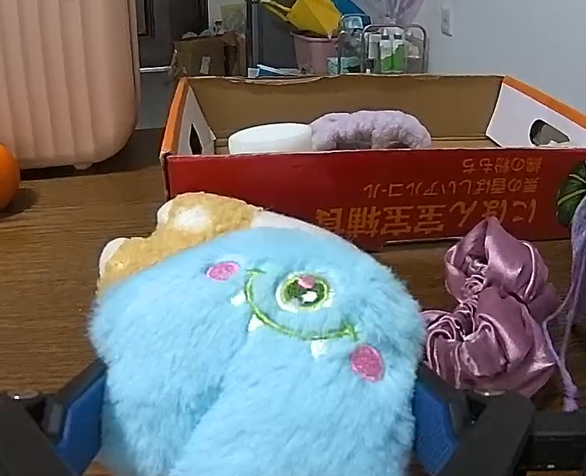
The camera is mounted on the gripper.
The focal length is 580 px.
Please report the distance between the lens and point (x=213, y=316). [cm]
It's about 13.3 cm away.
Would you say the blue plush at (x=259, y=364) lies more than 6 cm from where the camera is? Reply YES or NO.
YES
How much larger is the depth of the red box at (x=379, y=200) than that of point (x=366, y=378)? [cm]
About 23.2 cm further away.
